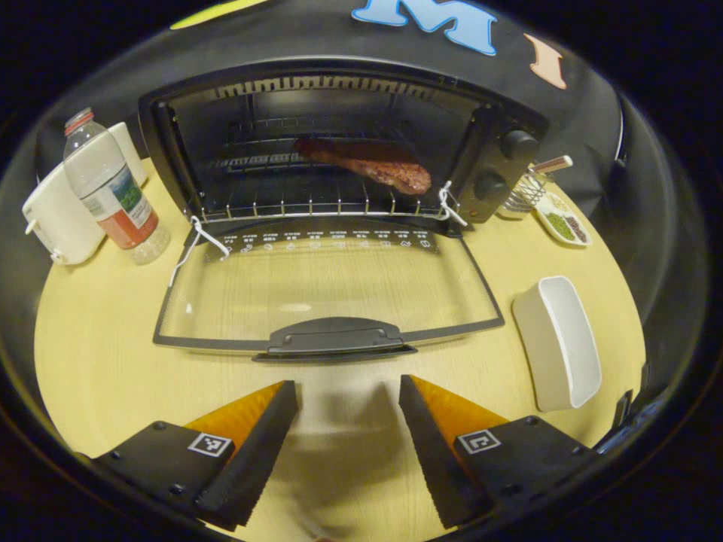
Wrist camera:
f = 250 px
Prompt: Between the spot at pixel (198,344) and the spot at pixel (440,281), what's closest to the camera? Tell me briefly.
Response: Closer: the spot at pixel (198,344)

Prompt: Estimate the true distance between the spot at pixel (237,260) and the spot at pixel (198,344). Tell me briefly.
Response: I get 9.9 centimetres.

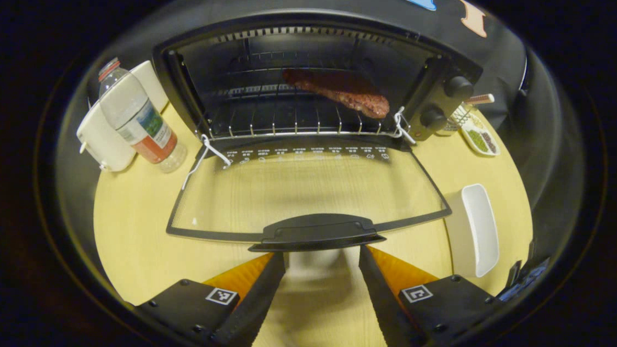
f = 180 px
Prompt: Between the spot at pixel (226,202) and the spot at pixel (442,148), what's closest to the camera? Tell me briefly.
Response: Closer: the spot at pixel (226,202)

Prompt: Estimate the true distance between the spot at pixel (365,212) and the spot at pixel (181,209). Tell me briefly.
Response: I get 21.8 centimetres.

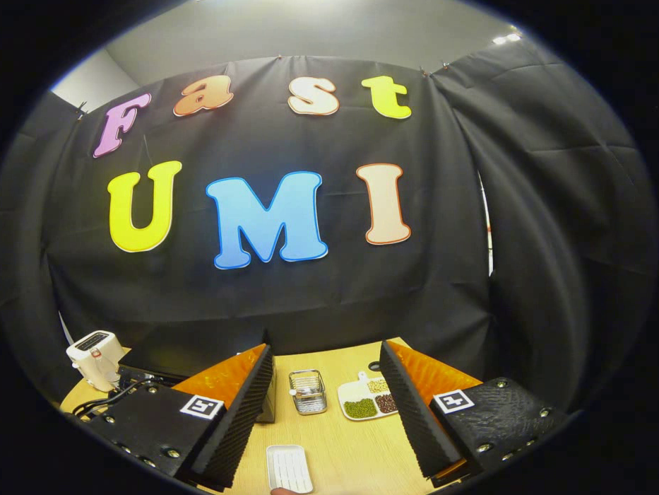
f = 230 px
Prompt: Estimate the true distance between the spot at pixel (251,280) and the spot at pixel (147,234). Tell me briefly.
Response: I get 37.3 centimetres.

